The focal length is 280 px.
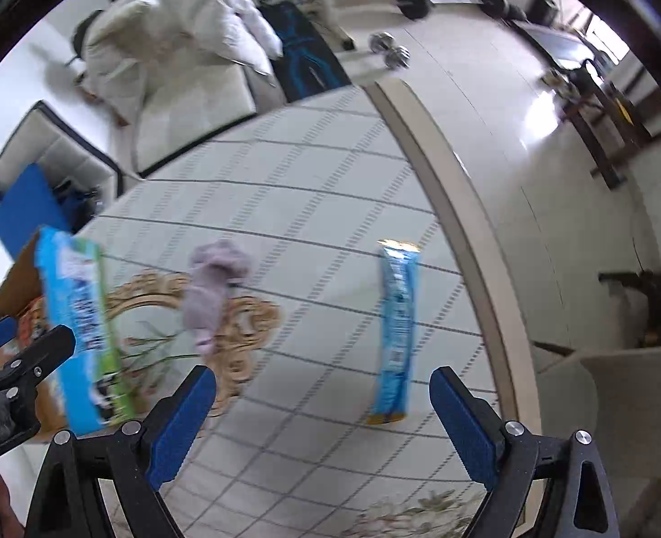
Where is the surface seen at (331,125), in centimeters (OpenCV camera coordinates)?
(0.2, -16.2, 28.4)

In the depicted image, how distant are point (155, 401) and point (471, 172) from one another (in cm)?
121.6

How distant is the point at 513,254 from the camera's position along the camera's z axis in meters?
0.93

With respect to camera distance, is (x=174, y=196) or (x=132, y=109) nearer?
(x=174, y=196)

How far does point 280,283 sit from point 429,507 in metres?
0.31

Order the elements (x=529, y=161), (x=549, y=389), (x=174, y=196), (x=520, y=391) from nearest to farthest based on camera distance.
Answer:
(x=520, y=391), (x=174, y=196), (x=549, y=389), (x=529, y=161)

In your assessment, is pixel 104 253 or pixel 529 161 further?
pixel 529 161

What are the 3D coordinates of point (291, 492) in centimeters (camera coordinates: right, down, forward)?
(-4.2, 24.5, 23.1)

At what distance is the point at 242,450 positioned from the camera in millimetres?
242

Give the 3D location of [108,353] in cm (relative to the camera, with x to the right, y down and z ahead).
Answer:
(-27.2, 9.7, 24.7)

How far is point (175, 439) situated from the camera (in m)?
0.07

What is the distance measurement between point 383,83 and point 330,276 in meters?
0.25

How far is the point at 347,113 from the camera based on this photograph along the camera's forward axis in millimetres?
285

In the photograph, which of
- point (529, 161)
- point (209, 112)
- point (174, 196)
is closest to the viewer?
point (174, 196)

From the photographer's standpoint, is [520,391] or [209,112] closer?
[520,391]

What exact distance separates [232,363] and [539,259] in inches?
46.59

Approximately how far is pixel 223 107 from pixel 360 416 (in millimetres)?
800

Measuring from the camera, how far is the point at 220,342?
26.0 centimetres

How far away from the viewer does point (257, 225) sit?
0.898 ft

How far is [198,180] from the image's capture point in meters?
0.29

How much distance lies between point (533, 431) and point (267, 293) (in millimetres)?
344

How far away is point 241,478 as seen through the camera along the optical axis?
23.7 cm

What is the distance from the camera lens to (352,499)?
0.23 metres
